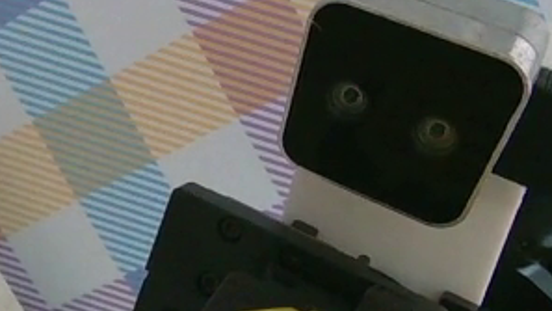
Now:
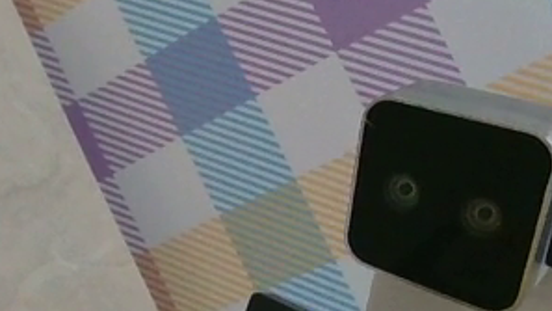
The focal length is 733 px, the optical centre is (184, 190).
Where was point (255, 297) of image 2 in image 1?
moved
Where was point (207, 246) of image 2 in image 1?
[22, 154]
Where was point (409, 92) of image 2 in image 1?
moved
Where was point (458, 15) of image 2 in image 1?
out of view
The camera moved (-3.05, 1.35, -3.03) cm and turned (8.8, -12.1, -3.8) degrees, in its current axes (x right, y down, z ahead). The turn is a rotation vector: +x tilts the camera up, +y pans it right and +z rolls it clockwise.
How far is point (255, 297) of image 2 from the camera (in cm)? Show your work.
Same point in image 1: it moved, so can't triangulate
Depth ≈ 18.9 cm
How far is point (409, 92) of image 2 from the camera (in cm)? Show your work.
Same point in image 1: it moved, so can't triangulate
Depth ≈ 16.5 cm
